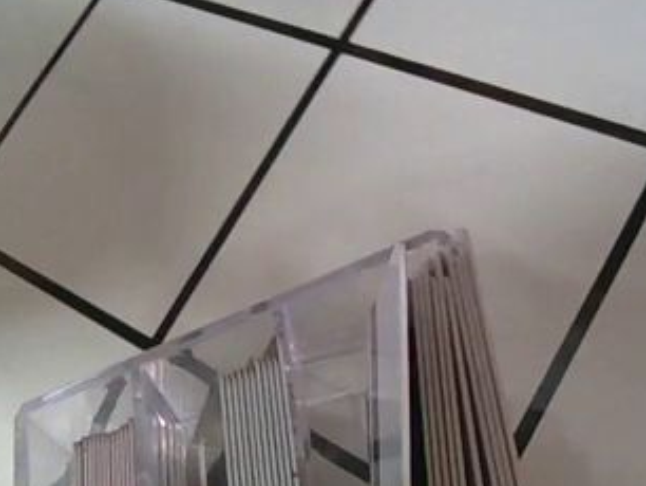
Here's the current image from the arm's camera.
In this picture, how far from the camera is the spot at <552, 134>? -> It's about 0.206 metres away.
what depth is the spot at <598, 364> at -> About 0.177 metres from the camera.
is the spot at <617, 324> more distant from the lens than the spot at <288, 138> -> nope
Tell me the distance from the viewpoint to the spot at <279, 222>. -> The spot at <279, 222> sits about 0.227 metres away.
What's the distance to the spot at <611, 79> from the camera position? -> It's 0.205 metres away.
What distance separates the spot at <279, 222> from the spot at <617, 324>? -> Close to 0.093 metres.
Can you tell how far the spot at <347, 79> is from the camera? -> It's about 0.239 metres away.
